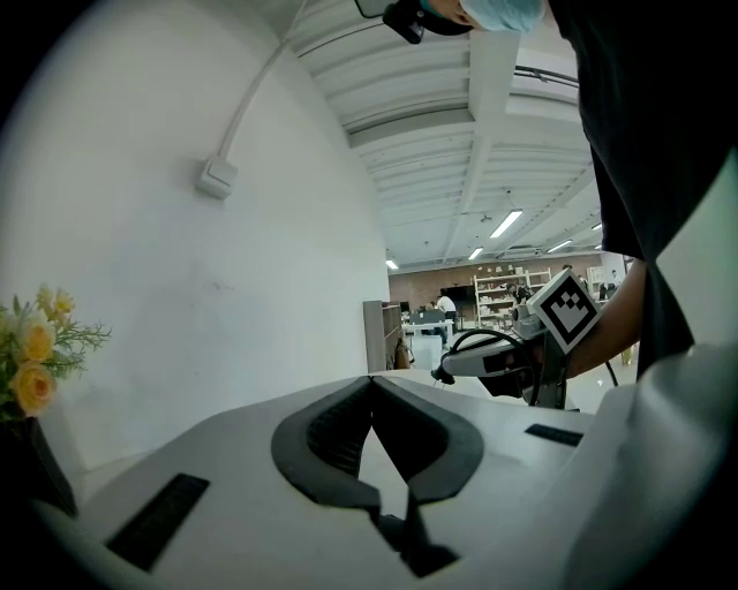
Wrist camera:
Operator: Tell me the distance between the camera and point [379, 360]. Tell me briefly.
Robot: Depth: 1.21 m.
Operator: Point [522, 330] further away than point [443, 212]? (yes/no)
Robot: no
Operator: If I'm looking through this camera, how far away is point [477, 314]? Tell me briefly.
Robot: Somewhere near 5.10 m.
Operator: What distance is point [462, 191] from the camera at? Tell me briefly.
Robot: Estimated at 2.39 m.
